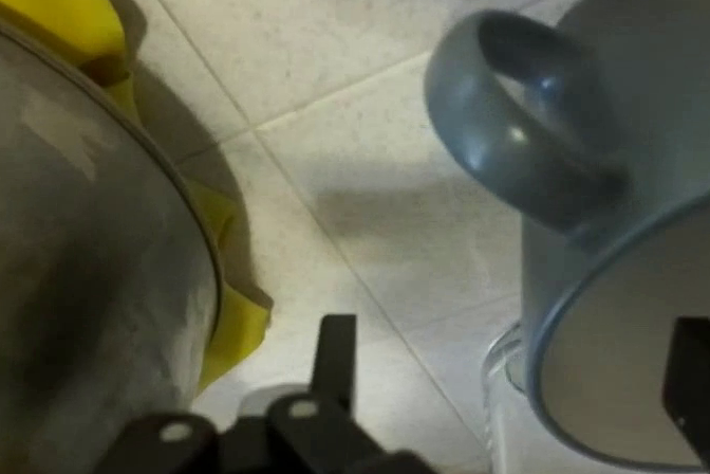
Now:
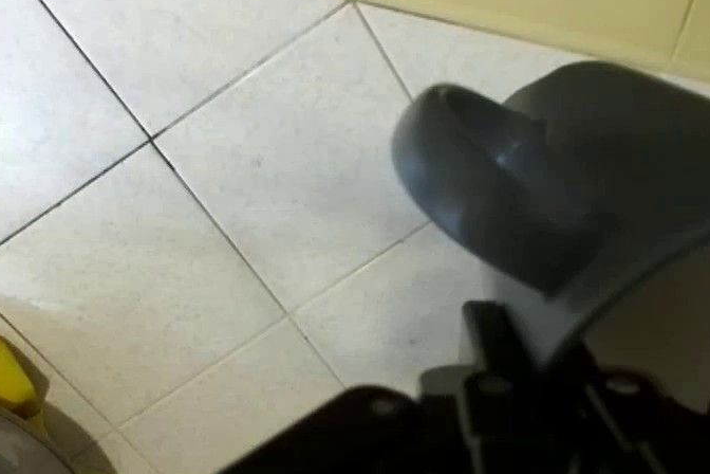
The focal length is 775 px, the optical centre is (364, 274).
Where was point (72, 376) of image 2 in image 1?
[190, 18]
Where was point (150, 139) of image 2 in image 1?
out of view
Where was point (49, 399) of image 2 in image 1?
[144, 56]
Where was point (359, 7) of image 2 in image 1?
out of view
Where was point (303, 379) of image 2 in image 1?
hidden
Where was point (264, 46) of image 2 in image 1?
out of view
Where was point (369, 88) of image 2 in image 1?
out of view
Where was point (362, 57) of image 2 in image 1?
out of view
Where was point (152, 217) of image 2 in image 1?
out of view
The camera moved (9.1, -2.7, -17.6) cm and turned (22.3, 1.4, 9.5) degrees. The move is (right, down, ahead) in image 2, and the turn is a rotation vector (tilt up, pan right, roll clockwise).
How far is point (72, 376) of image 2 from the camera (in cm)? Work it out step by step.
Match in image 1: (190, 18)
Lens distortion: small
Corrected for the turn = (190, 18) rotated by (-22.3, -1.4, -9.5) degrees = (164, 359)
Parallax in x = 164 − 72 = 92 px
Pixels from centre = 164 − 364 = -200 px
Depth = (focal length × move right − pixels from centre × move ahead) / parallax = (775 × 9.1 − (-200) × (-17.6)) / 92 = (7052.5 − 3520) / 92 = 3532.5 / 92 = 38.4 cm
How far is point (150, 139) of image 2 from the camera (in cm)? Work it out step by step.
Match in image 1: out of view, so can't triangulate
Depth by eye ≈ 34.8 cm
